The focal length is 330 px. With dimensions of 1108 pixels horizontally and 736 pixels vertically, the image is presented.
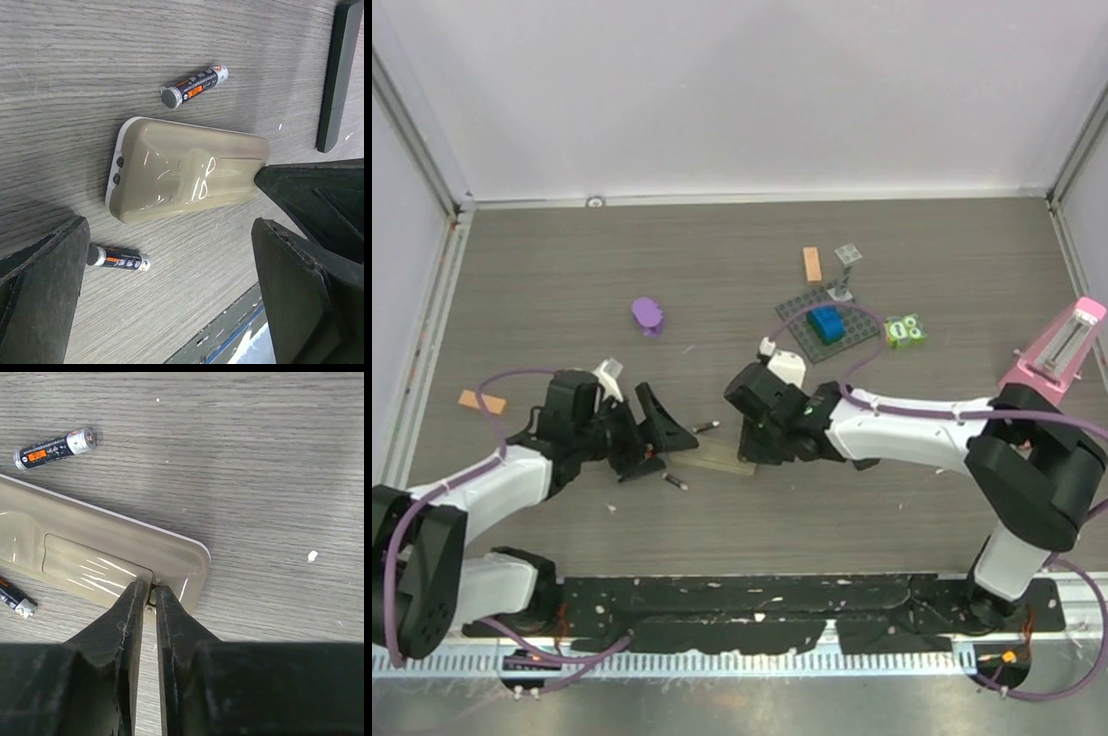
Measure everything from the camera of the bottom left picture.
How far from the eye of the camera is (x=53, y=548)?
156 millimetres

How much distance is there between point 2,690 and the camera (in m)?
0.03

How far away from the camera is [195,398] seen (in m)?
0.14

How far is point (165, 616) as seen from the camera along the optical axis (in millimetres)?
102

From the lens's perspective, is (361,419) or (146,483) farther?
(146,483)

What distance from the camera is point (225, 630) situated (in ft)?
0.58

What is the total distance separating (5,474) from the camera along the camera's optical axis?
17.0cm

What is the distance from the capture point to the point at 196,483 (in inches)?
5.91

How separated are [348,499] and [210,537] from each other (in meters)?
0.06

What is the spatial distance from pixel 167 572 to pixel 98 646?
0.240 ft

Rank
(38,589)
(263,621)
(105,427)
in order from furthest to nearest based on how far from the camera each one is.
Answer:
(38,589)
(263,621)
(105,427)

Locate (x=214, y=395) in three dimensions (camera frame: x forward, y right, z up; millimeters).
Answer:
(134, 13, 64)

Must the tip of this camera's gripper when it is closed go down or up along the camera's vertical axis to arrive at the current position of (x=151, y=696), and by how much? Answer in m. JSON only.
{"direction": "down", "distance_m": 0.075}

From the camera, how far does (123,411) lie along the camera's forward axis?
0.14 m

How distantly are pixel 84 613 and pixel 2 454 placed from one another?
0.10 m

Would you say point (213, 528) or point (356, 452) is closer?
point (356, 452)

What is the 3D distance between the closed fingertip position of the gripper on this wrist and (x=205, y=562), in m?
0.03

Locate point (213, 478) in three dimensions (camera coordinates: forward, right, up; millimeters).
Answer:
(148, 14, 33)

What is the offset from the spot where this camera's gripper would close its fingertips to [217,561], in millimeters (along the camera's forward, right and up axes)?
(14, 33, 14)

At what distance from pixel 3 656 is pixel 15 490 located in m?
0.14

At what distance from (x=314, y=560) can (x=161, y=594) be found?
0.239 ft

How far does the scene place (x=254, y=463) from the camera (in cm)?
14.1

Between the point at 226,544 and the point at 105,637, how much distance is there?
8.9 cm

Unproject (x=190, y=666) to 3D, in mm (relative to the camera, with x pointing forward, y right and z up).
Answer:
(42, 1, -14)

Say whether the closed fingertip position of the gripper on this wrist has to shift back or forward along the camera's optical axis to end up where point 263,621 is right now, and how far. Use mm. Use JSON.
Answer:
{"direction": "forward", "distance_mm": 22}

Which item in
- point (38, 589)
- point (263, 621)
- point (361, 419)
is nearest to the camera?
point (361, 419)

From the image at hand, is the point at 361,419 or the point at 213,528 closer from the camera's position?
the point at 361,419
